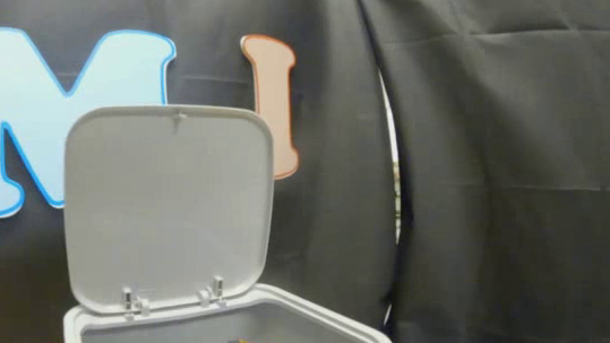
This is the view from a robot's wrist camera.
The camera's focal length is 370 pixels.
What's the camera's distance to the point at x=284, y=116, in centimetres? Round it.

Looks like 84 centimetres.

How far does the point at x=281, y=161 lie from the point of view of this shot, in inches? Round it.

It's 32 inches away.

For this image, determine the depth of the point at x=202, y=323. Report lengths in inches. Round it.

12 inches, roughly.

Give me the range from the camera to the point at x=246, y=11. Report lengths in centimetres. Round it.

Estimated at 81 centimetres.

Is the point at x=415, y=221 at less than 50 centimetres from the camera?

nope

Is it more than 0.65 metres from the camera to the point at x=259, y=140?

nope

